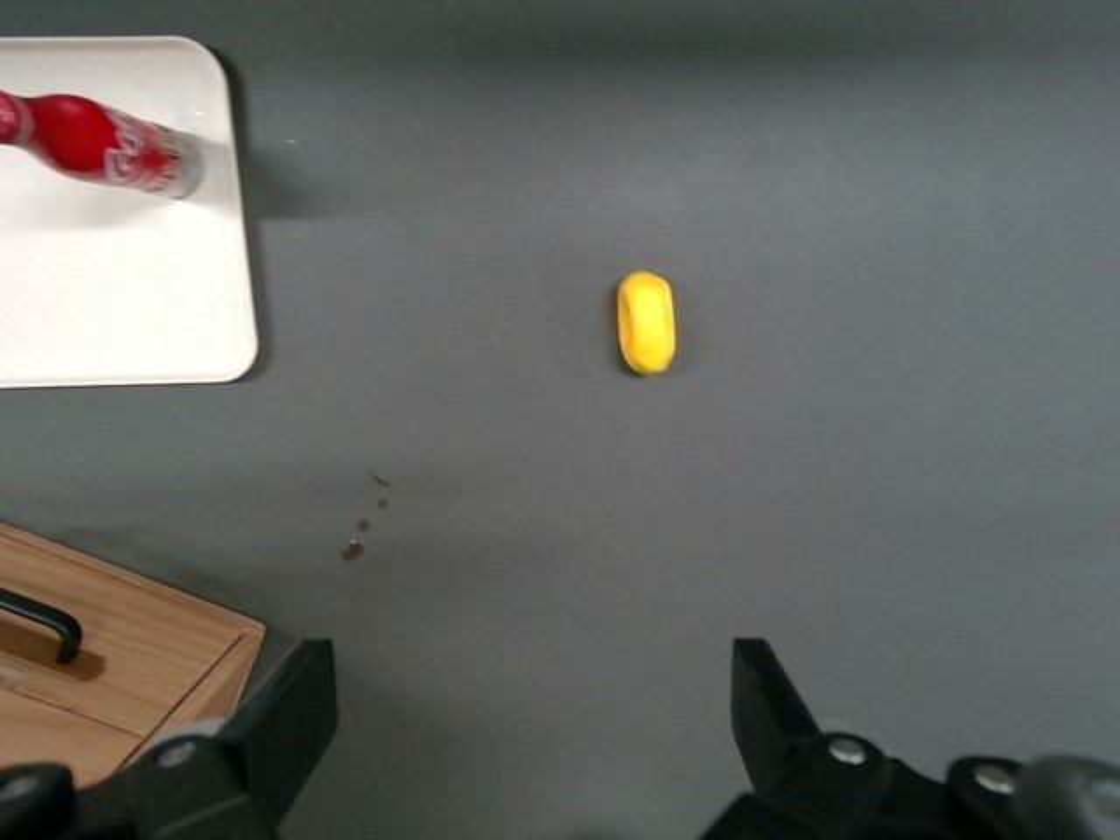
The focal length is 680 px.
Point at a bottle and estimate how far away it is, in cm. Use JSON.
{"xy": [95, 144], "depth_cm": 42.2}
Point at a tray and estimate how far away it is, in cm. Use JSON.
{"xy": [126, 289], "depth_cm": 55.6}
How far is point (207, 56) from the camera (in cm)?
51.7
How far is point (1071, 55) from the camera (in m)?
0.54
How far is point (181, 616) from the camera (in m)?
0.58
